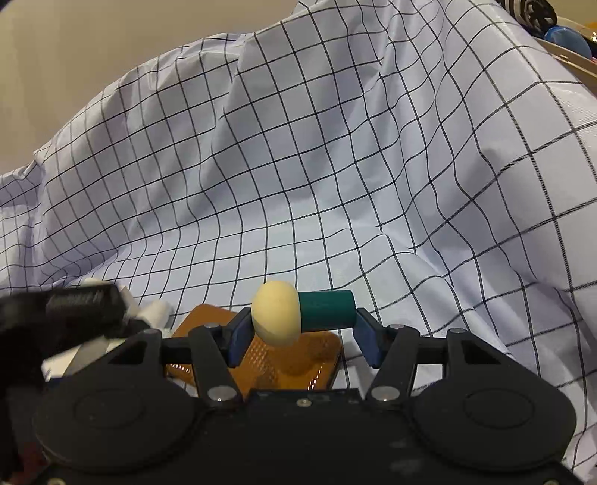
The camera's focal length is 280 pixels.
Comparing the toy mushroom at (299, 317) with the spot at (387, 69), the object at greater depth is the spot at (387, 69).
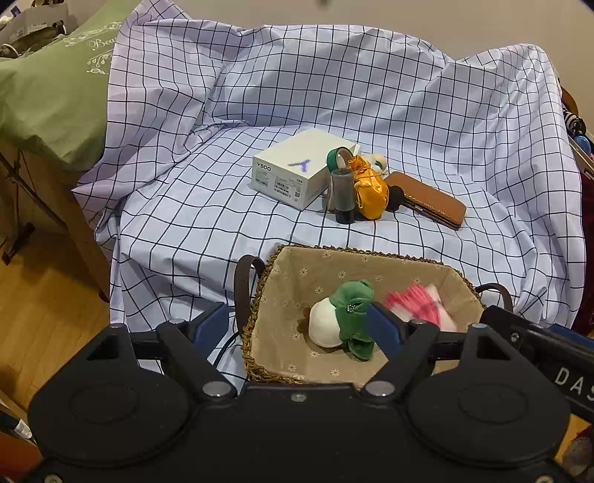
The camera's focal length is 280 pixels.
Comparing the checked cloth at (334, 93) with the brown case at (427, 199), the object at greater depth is the checked cloth.
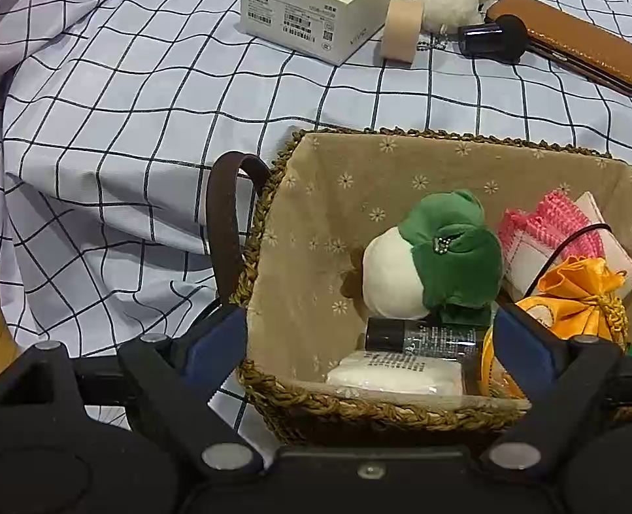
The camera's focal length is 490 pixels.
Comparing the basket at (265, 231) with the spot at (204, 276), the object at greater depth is the spot at (204, 276).
